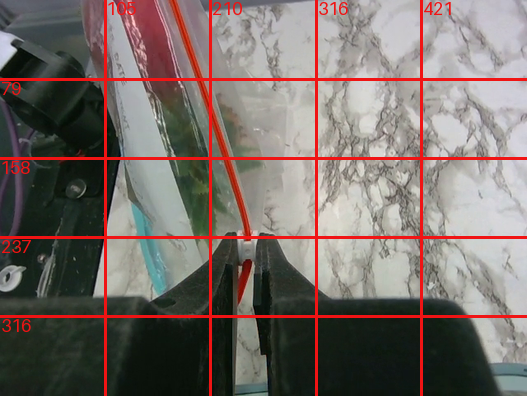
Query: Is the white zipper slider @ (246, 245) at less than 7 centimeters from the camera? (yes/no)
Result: no
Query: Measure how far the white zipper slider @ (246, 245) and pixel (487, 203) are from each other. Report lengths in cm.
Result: 36.1 centimeters
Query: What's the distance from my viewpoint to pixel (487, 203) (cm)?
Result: 37.6 centimeters
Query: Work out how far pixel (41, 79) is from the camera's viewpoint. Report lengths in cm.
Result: 35.3 centimeters
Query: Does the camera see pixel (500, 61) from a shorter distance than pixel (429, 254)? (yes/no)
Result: no
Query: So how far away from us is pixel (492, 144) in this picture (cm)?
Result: 40.1 centimeters
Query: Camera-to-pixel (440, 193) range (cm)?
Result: 38.8 centimeters
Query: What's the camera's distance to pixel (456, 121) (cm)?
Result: 41.9 centimeters
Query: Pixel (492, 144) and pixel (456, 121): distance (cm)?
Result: 5.1 centimeters
